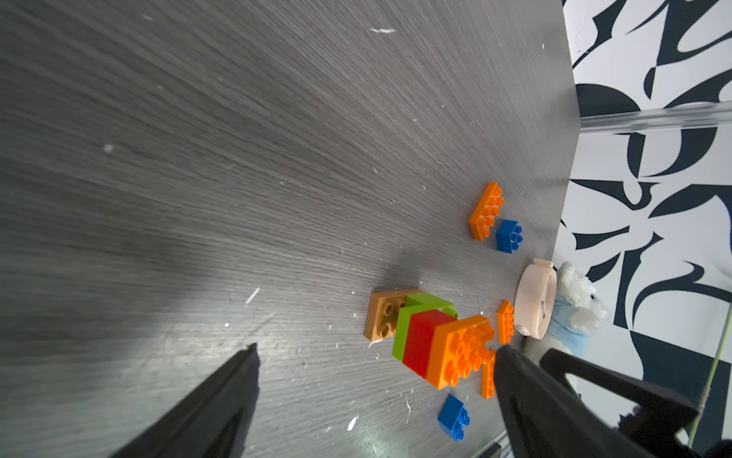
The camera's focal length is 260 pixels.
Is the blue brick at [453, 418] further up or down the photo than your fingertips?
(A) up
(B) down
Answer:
B
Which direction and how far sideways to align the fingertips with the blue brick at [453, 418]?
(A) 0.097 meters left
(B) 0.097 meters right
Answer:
B
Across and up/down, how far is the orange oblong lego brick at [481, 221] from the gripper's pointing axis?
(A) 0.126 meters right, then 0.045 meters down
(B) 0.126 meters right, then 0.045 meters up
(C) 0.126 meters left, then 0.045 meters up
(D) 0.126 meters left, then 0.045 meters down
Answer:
A
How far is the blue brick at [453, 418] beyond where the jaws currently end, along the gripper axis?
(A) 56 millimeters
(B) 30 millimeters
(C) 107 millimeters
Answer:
C
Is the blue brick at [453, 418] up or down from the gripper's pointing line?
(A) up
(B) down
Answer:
B
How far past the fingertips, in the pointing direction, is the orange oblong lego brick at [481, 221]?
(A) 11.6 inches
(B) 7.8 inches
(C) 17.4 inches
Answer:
B
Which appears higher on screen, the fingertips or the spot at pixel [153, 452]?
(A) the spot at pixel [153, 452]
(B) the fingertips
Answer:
B
